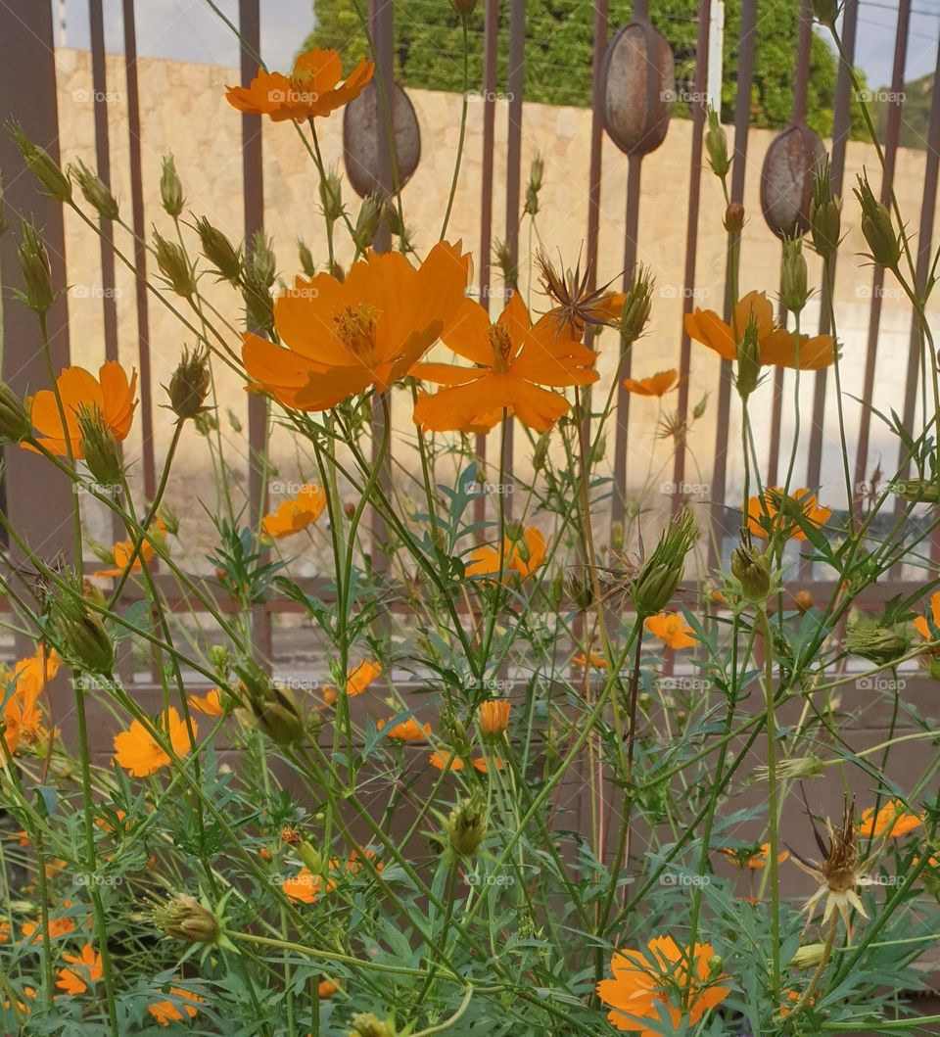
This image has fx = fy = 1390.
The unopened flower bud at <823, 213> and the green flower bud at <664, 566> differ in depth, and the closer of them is the green flower bud.
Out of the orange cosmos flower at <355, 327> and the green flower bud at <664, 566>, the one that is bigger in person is the orange cosmos flower.
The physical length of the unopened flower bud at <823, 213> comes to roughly 3cm.
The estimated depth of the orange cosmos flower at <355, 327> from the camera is 32cm.
